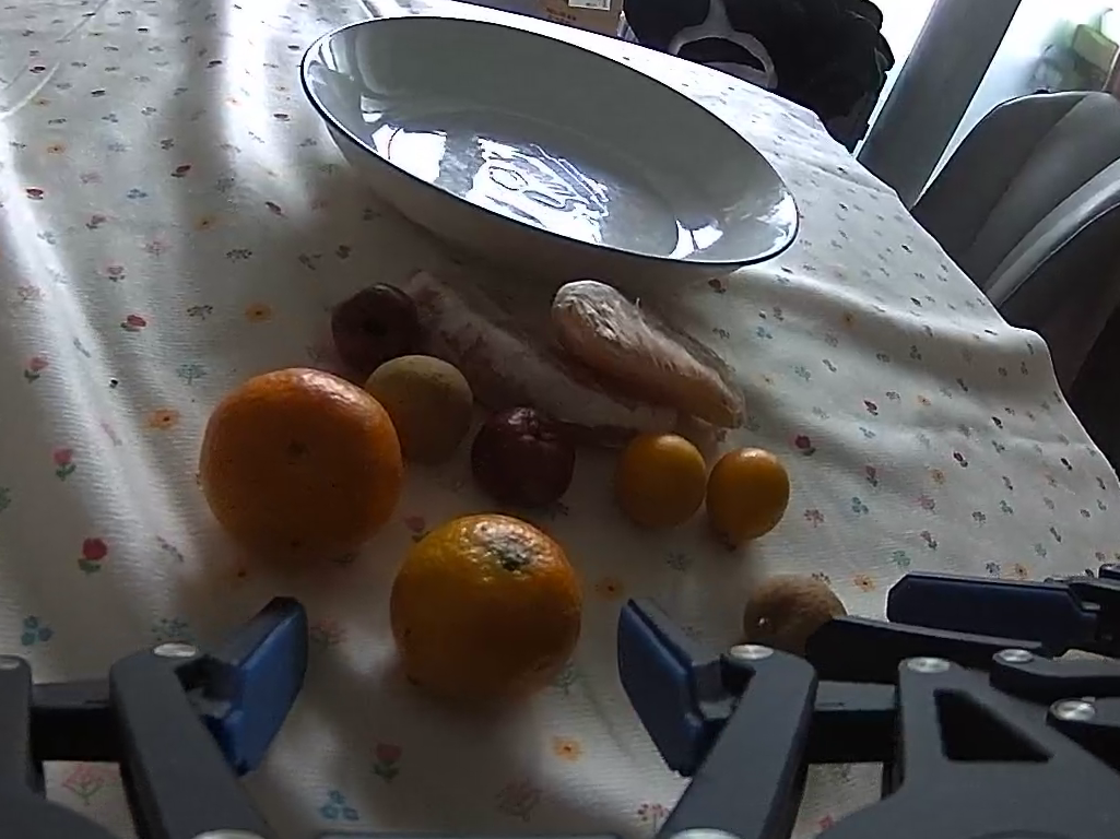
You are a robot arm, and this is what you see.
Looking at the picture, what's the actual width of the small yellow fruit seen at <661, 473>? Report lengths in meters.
around 0.024 m
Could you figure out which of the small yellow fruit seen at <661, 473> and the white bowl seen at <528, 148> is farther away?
the white bowl
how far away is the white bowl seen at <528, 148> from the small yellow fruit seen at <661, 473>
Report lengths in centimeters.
around 20.2 cm
